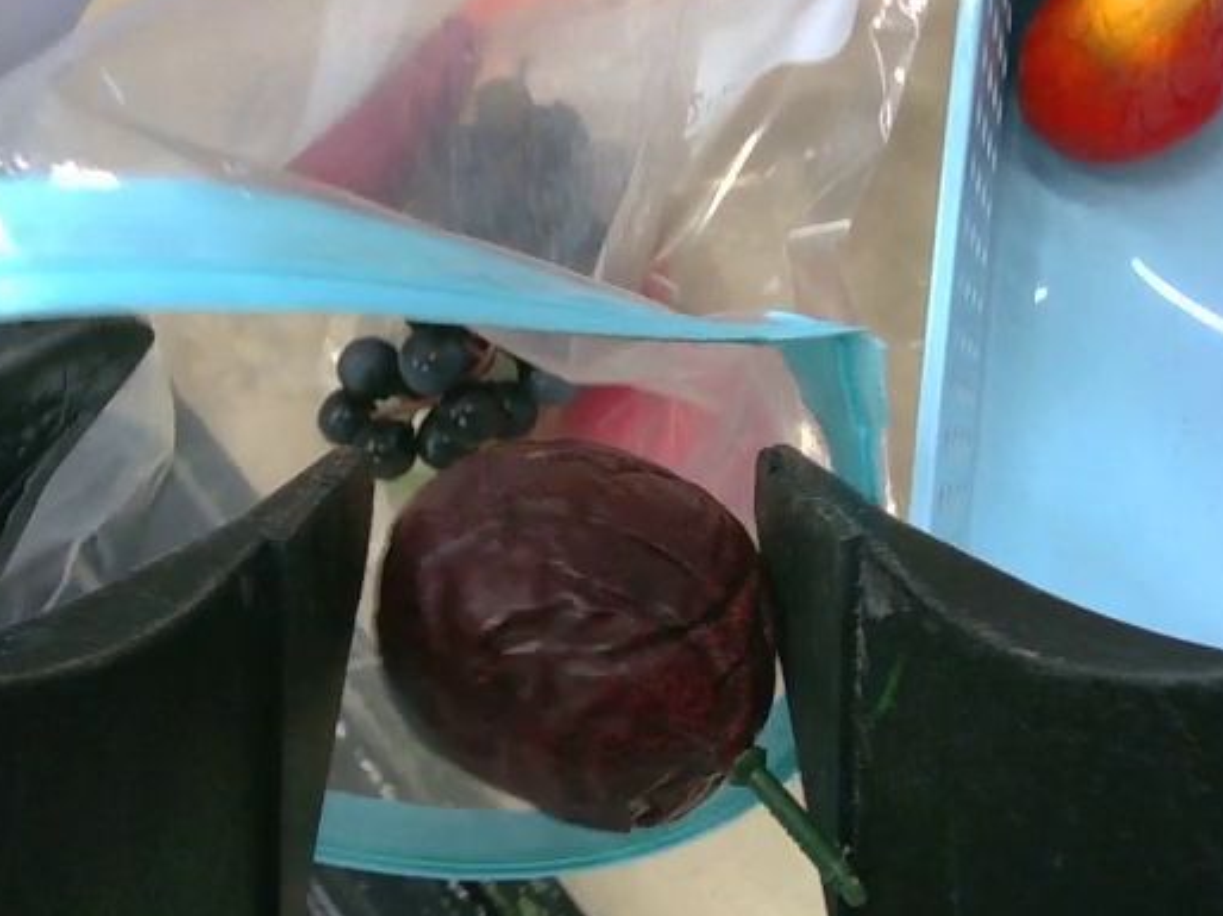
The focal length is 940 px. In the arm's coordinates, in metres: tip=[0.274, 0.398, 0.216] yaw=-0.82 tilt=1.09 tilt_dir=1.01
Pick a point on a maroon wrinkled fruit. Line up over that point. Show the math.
Maroon wrinkled fruit: at (579, 664)
Going straight down, the gripper lands at: (563, 463)
Gap right in the picture ≈ 0.016 m
Gap up in the picture ≈ -0.026 m
Picture right, in the arm's axes = (cos(yaw), sin(yaw)) = (cos(-0.82), sin(-0.82)) = (0.682, -0.731)
Picture up, in the arm's axes = (-sin(yaw), cos(yaw)) = (0.731, 0.682)
Move = gap right · picture right + gap up · picture up = 0.016 · (0.682, -0.731) + (-0.026) · (0.731, 0.682) = (-0.008, -0.029) m
New position = tip + move = (0.274, 0.398) + (-0.008, -0.029) = (0.266, 0.369) m
Distance to move = √((-0.008)² + (-0.029)²) = 0.030 m
Already lined up (within 0.02 m)? 0.030 ≥ 0.02, so no
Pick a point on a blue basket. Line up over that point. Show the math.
Blue basket: at (1079, 498)
Going straight down, the gripper lands at: (563, 463)
Gap right in the picture ≈ 0.079 m
Gap up in the picture ≈ -0.008 m
Picture right, in the arm's axes = (cos(yaw), sin(yaw)) = (cos(-0.82), sin(-0.82)) = (0.682, -0.731)
Picture up, in the arm's axes = (-sin(yaw), cos(yaw)) = (0.731, 0.682)
Move = gap right · picture right + gap up · picture up = 0.079 · (0.682, -0.731) + (-0.008) · (0.731, 0.682) = (0.048, -0.063) m
New position = tip + move = (0.274, 0.398) + (0.048, -0.063) = (0.322, 0.335) m
Distance to move = √(0.048² + (-0.063)²) = 0.079 m
Already lined up (within 0.02 m)? 0.079 ≥ 0.02, so no
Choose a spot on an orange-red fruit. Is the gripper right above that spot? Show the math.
Orange-red fruit: at (1131, 20)
Going straight down, the gripper lands at: (563, 463)
Gap right in the picture ≈ 0.097 m
Gap up in the picture ≈ 0.110 m
Picture right, in the arm's axes = (cos(yaw), sin(yaw)) = (cos(-0.82), sin(-0.82)) = (0.682, -0.731)
Picture up, in the arm's axes = (-sin(yaw), cos(yaw)) = (0.731, 0.682)
Move = gap right · picture right + gap up · picture up = 0.097 · (0.682, -0.731) + 0.110 · (0.731, 0.682) = (0.147, 0.004) m
New position = tip + move = (0.274, 0.398) + (0.147, 0.004) = (0.421, 0.402) m
Distance to move = √(0.147² + 0.004²) = 0.147 m
Lined up (within 0.02 m)? 0.147 ≥ 0.02, so no
